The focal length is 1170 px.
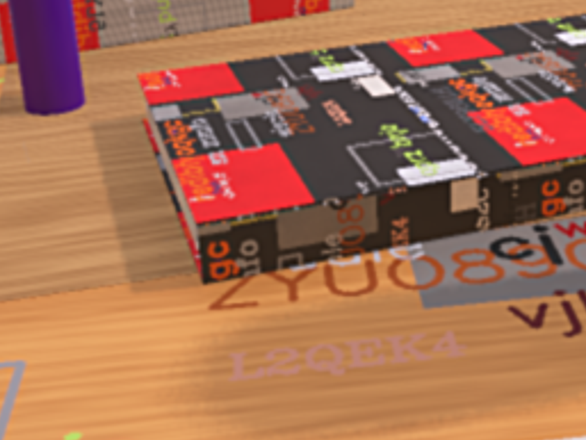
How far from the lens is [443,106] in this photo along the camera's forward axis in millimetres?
448

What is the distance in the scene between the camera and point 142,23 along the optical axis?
61.6 centimetres

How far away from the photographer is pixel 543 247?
0.385 metres

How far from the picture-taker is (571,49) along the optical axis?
0.500 metres

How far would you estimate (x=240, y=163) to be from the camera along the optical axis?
1.351ft

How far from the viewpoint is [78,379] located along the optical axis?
0.339m
